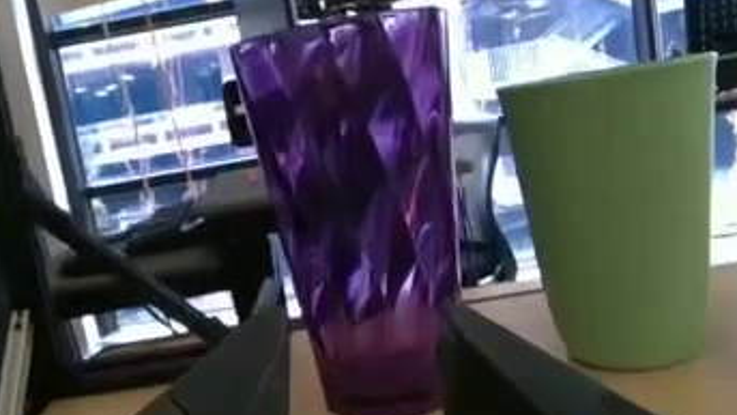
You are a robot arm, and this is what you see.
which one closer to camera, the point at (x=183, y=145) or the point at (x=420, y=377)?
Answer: Weighing the point at (x=183, y=145) against the point at (x=420, y=377) for camera distance, the nearer is the point at (x=420, y=377).
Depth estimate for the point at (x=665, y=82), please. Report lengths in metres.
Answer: The distance from the camera to the point at (x=665, y=82) is 0.268 metres.
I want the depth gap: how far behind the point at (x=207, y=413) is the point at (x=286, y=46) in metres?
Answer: Subtracting the depth of the point at (x=207, y=413) from that of the point at (x=286, y=46) gives 0.171 metres.
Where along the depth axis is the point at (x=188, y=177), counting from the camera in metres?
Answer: The point at (x=188, y=177) lies at roughly 3.973 metres from the camera.
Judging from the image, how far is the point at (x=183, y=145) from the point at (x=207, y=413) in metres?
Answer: The segment joining the point at (x=183, y=145) and the point at (x=207, y=413) has a length of 4.036 metres.
